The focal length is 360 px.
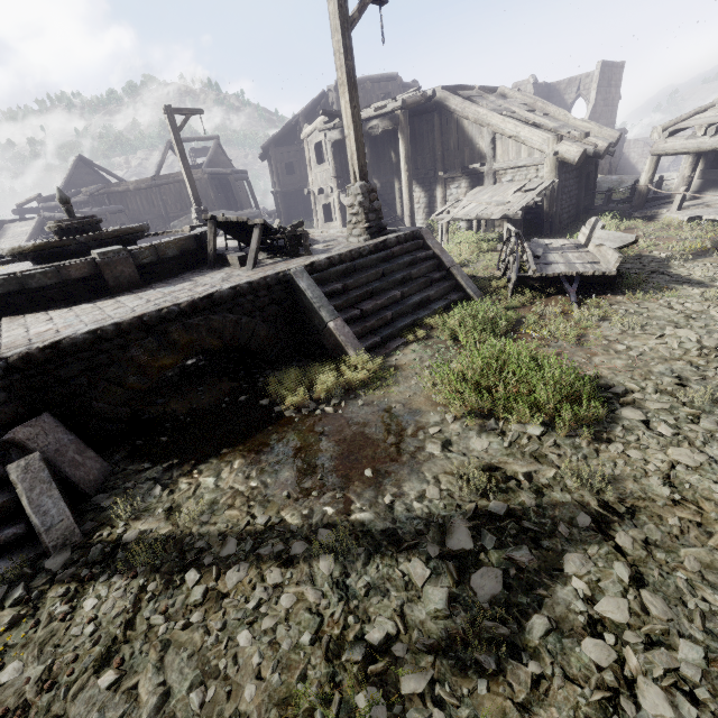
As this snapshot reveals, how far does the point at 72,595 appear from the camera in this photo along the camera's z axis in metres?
3.13

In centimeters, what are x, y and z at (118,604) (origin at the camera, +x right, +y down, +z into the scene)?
(-201, 205, 300)

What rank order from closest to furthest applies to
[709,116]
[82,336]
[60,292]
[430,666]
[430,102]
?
[430,666], [82,336], [60,292], [709,116], [430,102]

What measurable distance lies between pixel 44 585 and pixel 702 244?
1471 centimetres

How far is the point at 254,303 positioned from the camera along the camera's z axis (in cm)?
609

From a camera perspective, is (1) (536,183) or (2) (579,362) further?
(1) (536,183)

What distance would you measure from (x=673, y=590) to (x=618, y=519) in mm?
585

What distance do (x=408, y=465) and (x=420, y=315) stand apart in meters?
3.98

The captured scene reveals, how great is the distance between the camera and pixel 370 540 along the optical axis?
3201 mm

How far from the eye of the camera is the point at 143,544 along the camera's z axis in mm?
3414

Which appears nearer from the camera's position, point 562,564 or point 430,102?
point 562,564

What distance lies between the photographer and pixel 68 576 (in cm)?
330

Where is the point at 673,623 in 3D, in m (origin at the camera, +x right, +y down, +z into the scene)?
(2.06, 1.73, 2.35)

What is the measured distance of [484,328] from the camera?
6465 millimetres

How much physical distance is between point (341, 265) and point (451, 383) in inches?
143

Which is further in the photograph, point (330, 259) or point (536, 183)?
point (536, 183)

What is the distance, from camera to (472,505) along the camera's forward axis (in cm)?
332

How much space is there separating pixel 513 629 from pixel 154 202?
38.8m

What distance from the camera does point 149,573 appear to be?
321cm

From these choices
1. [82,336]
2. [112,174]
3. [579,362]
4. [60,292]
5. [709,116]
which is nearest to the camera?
[82,336]

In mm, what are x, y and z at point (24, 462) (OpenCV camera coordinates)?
(-3504, 1086, 3756)

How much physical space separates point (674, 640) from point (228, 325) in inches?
234

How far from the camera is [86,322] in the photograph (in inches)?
214
